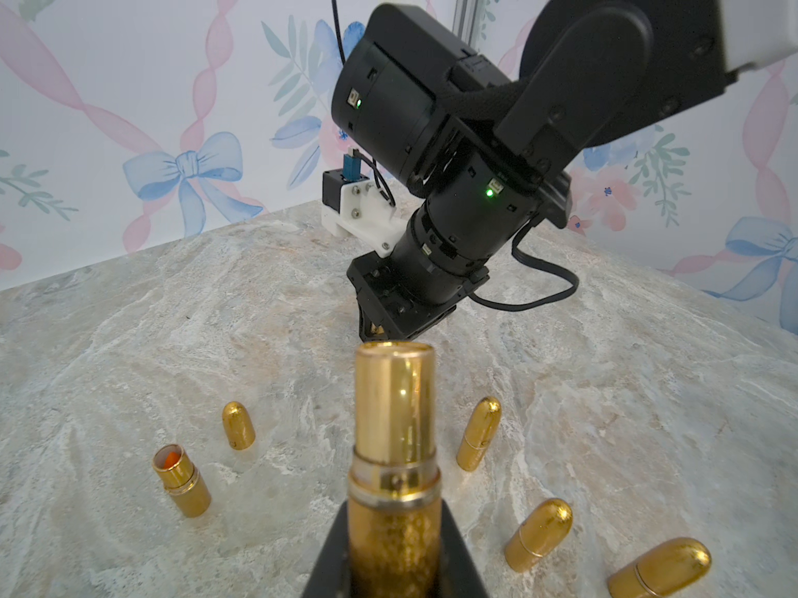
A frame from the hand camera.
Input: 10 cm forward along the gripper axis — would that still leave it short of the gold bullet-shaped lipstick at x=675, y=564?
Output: No
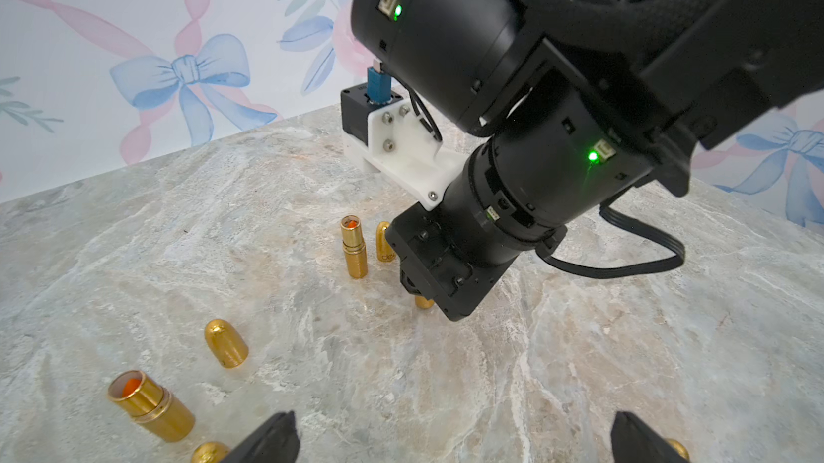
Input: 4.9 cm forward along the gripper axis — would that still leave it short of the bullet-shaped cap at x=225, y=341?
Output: Yes
